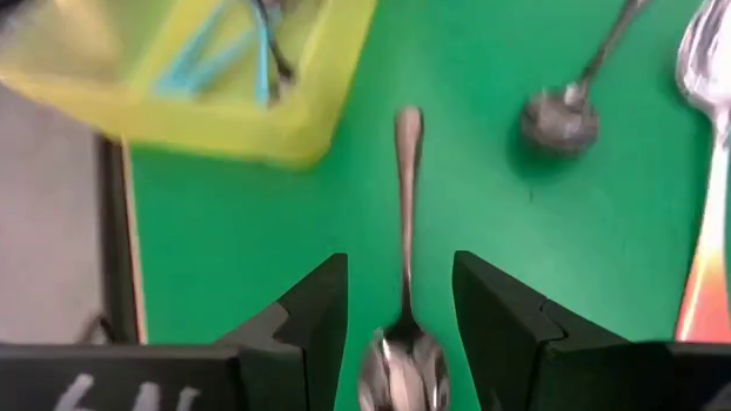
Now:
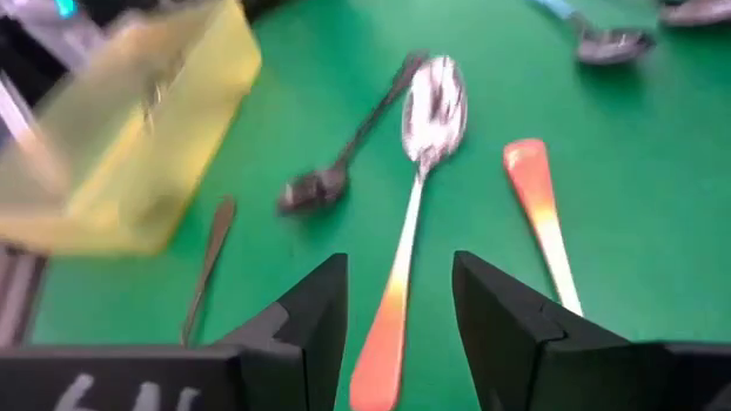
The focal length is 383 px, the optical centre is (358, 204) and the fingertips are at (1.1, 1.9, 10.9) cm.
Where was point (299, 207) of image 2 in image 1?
[545, 147]
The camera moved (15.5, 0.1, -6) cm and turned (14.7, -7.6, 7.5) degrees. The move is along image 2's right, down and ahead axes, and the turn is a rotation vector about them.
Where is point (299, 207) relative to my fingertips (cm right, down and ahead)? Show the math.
Match in image 1: (545, 147)
Lens distortion: small
Without the rotation = (545, 147) rotated by (-14.7, 7.6, -7.5) degrees = (606, 216)
Disparity in x = 606 − 299 = 307 px
Pixels from centre = 606 − 358 = 248 px
Depth = (focal length × move right − pixels from centre × move ahead) ÷ disparity = (383 × 15.5 − 248 × (-6)) ÷ 307 = (5936.5 − (-1488)) ÷ 307 = 7424.5 ÷ 307 = 24.2 cm
Right of the camera = (x − centre x) × depth ÷ focal length = (299 − 358) × 24.2 ÷ 383 = -3.7 cm
Down from the camera = (y − centre y) × depth ÷ focal length = (207 − 204) × 24.2 ÷ 383 = 0.2 cm
Offset = (right, down, depth) − fingertips = (-3.7, 0.2, 24.2) − (1.1, 1.9, 10.9) = (-4.8, -1.7, 13.3) cm
If I closed now, would that point be between the fingertips? no
